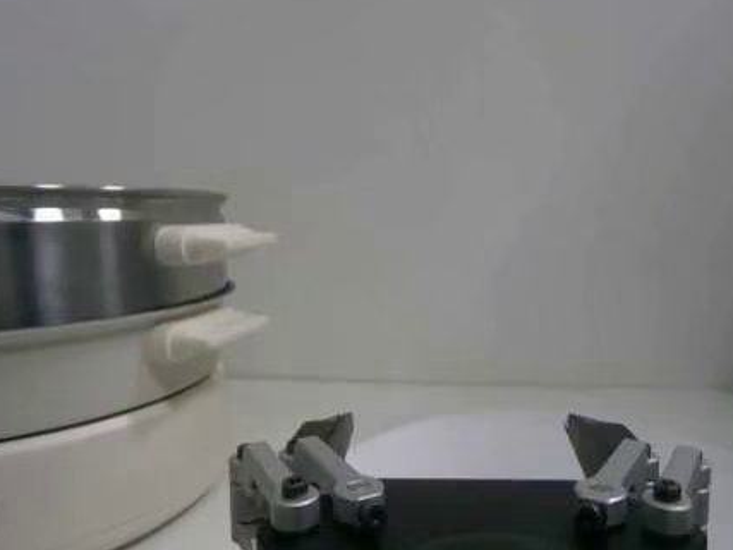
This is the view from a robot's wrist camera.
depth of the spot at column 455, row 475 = 406 millimeters
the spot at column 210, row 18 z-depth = 676 millimeters
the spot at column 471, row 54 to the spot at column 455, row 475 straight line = 445 millimeters
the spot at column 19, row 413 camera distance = 308 millimeters
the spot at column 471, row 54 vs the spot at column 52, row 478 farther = The spot at column 471, row 54
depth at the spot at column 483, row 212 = 634 millimeters
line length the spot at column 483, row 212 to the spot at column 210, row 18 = 383 millimeters
